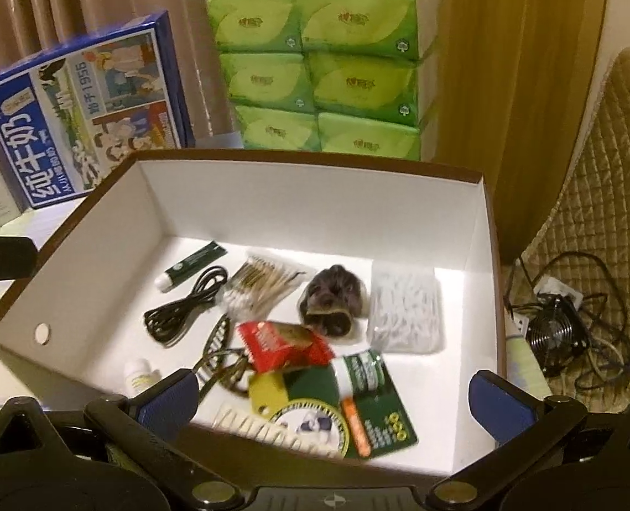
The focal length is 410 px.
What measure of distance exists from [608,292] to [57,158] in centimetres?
95.2

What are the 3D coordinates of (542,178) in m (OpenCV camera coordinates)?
(0.511, -0.181, 0.823)

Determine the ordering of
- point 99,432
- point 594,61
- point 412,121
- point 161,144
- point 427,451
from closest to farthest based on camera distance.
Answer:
1. point 99,432
2. point 427,451
3. point 412,121
4. point 161,144
5. point 594,61

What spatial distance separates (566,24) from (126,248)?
2.643 feet

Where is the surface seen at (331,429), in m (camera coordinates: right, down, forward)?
(0.011, 0.127, 0.283)

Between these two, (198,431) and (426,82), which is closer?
(198,431)

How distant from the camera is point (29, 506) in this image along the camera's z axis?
0.140ft

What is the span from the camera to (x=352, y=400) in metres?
0.298

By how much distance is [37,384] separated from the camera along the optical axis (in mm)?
236

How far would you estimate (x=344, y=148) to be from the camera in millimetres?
504

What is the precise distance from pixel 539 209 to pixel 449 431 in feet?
2.565

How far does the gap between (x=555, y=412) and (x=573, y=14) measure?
81.0cm

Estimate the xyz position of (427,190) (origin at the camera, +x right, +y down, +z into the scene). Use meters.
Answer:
(0.095, -0.055, 0.338)

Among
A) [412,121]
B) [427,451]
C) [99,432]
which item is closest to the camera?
[99,432]

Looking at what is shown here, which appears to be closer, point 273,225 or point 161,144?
point 273,225

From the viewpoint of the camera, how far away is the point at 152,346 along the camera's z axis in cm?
35.5

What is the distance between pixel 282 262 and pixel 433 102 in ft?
0.856

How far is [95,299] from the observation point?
14.05 inches

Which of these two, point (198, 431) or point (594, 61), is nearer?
point (198, 431)

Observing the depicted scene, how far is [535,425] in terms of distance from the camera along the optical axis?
7.2 centimetres

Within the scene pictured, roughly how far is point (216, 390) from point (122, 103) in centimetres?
38.9

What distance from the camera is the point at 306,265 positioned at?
1.360 ft

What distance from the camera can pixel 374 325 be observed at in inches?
12.93
